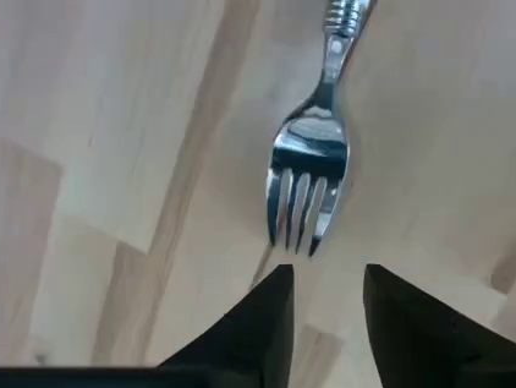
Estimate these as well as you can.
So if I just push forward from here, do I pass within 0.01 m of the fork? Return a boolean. false
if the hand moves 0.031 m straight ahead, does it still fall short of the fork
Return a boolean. true
